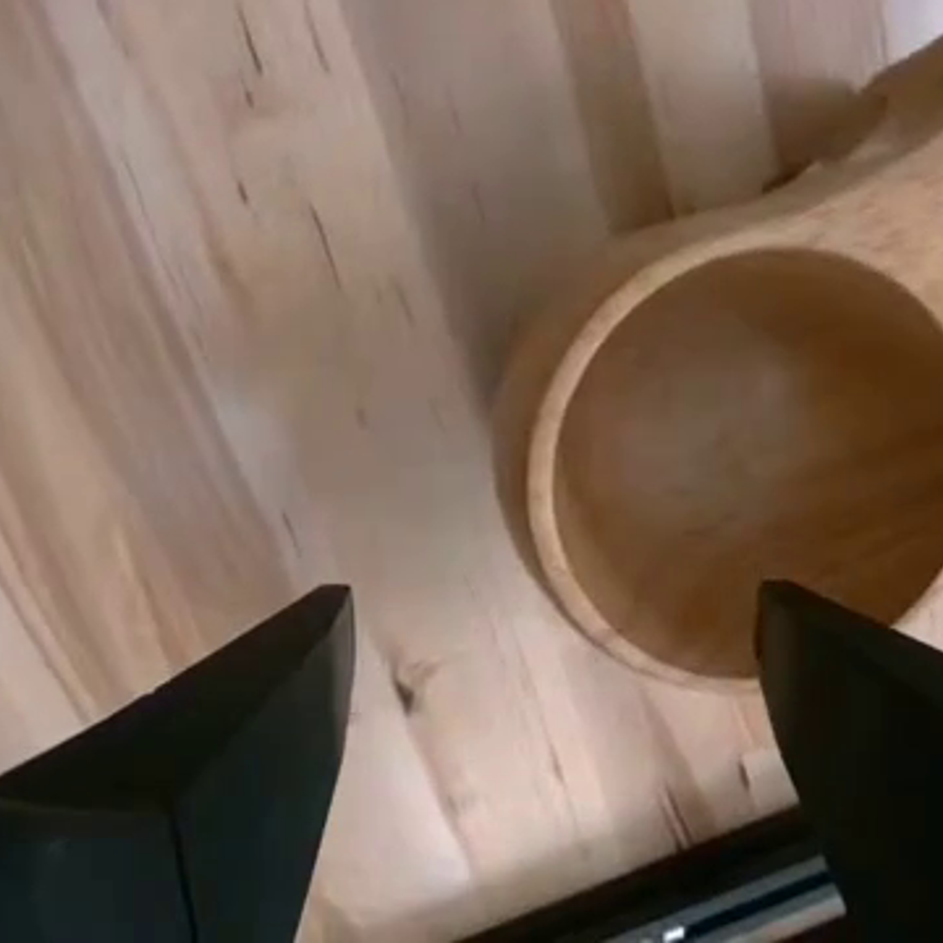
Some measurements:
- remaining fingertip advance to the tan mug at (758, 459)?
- The tan mug at (758, 459) is 97 mm ahead.
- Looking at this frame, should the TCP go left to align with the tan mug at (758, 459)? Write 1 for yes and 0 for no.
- 0
